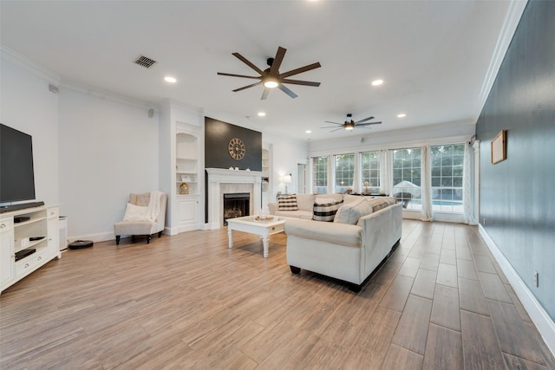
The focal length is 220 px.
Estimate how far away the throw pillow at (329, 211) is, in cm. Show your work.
Opposite edges: (313, 204), (342, 204)
True size ≈ 35.7 cm
Apparent size = 342 - 313 = 29 px
Depth = focal length * true size / apparent size = 220 * 35.7 / 29 = 270.8 cm
